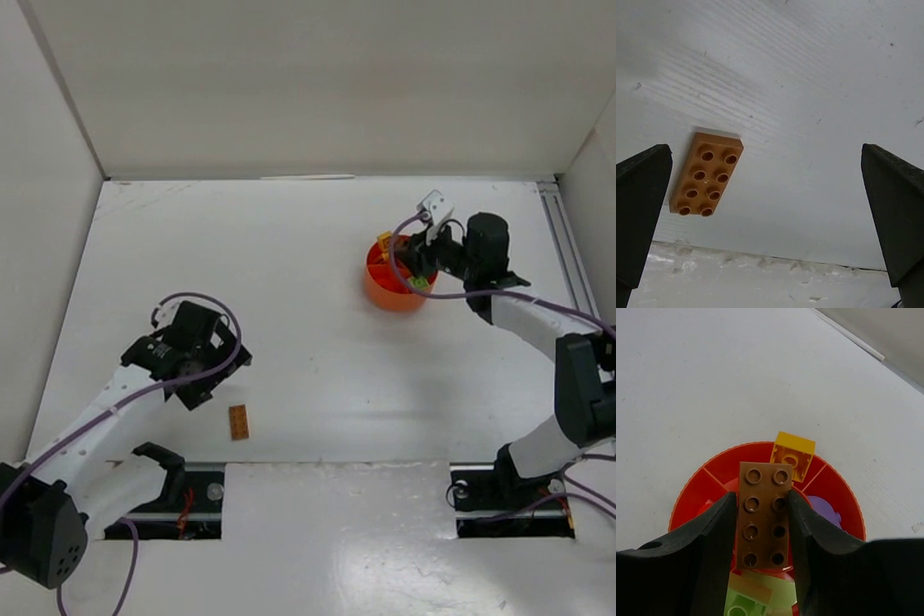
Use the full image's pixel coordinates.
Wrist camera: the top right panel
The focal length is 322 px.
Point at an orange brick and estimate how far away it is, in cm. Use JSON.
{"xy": [706, 173], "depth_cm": 20.6}
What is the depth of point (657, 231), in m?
0.238
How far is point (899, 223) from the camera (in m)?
0.104
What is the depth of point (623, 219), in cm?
10.5
